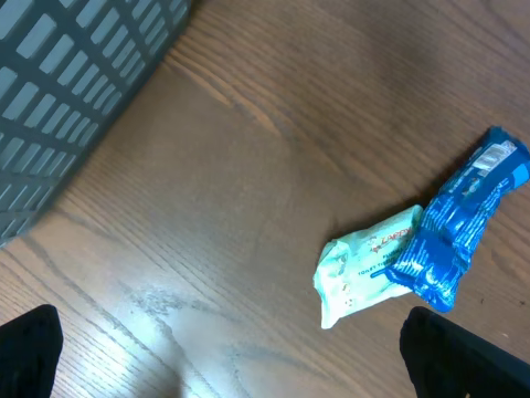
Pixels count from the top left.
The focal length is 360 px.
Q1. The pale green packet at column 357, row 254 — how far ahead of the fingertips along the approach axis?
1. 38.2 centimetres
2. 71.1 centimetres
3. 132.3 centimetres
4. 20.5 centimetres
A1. 4.

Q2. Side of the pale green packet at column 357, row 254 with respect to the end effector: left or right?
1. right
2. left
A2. 1.

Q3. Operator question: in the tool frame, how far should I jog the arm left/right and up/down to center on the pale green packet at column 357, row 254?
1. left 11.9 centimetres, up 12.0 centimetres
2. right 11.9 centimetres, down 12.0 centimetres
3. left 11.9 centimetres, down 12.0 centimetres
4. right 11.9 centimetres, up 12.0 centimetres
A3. 2.

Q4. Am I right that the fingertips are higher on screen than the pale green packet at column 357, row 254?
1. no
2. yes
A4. 1.

